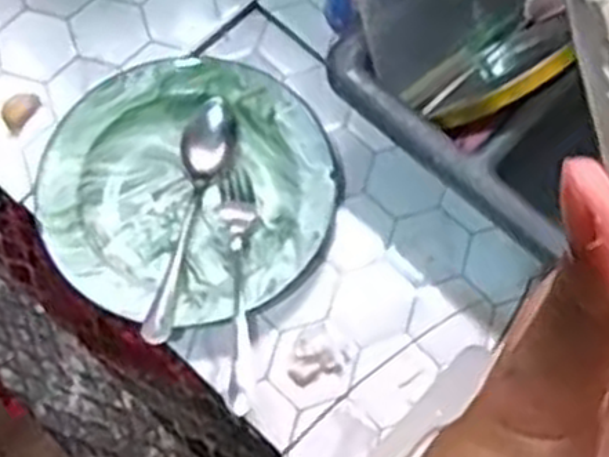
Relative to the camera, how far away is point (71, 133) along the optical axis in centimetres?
76.5

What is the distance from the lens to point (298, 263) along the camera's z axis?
2.376 feet

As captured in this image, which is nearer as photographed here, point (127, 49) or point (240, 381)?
point (240, 381)

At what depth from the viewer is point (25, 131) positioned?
2.592 ft

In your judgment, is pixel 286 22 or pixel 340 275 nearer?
pixel 340 275

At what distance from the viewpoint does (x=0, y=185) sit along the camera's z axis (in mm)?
783

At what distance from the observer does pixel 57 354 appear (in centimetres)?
73.4

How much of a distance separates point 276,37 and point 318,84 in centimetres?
5.6

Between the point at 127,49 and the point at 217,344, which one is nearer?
the point at 217,344

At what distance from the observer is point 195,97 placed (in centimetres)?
78.6

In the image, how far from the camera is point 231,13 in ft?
2.738

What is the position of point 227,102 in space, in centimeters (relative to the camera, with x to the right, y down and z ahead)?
(-6.0, -9.8, 78.1)

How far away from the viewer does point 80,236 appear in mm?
735

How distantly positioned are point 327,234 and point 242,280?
0.236 feet

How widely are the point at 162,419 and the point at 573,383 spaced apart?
554 millimetres

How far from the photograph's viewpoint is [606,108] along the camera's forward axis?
0.177 meters

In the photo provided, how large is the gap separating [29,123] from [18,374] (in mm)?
197

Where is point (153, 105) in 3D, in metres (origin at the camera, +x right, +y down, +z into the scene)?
(-0.117, -0.096, 0.785)

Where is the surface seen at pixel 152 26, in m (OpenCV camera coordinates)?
(-0.124, -0.165, 0.828)

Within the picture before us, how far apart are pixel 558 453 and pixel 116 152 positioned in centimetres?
62.0

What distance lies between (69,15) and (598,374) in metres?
0.707
